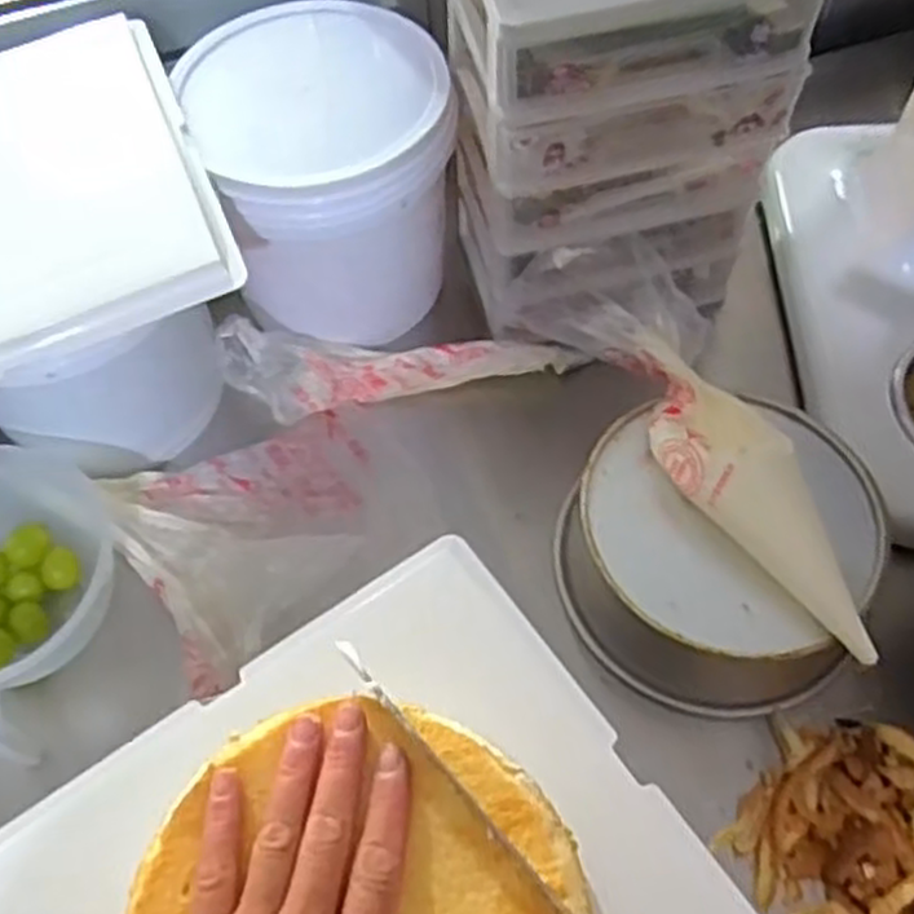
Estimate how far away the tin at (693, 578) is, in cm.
63.9
